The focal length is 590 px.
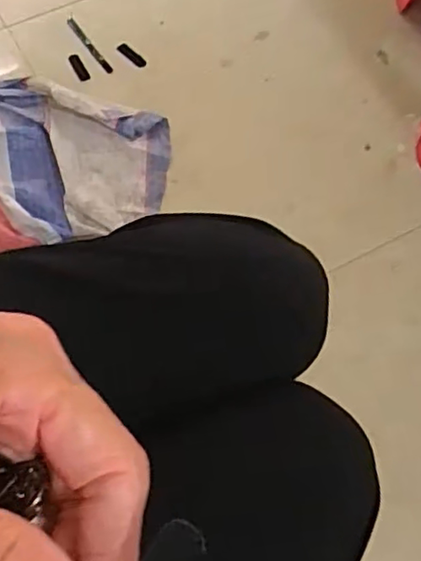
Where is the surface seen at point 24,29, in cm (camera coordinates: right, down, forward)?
(-30.3, -40.6, 91.6)

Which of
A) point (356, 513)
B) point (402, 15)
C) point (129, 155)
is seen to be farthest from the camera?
point (402, 15)

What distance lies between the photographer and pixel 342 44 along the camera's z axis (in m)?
0.989

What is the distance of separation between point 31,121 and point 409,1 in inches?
25.41

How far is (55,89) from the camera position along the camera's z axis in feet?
2.761

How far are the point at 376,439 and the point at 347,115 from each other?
47.3 cm

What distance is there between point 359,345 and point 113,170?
40.0 centimetres

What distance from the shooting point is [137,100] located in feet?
3.019

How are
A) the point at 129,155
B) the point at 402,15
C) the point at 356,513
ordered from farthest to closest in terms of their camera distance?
the point at 402,15 > the point at 129,155 > the point at 356,513

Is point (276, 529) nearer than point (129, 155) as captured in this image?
Yes

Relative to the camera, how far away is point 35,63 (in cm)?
90.2

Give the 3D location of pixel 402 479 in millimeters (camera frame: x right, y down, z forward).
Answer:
(202, 218, 705)

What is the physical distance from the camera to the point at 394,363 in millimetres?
771

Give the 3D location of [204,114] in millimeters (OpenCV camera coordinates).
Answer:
(-14, -256, 920)

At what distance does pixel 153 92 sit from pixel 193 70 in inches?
2.86

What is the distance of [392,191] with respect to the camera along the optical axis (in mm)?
887

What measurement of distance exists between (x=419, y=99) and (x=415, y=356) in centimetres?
41.3

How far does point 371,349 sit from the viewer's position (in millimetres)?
774

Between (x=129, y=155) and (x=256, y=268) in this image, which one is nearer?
(x=256, y=268)

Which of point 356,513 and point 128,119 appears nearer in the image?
point 356,513

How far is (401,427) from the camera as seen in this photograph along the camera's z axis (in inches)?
28.69

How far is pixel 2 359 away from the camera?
15.2 cm

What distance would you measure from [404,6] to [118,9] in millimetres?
465
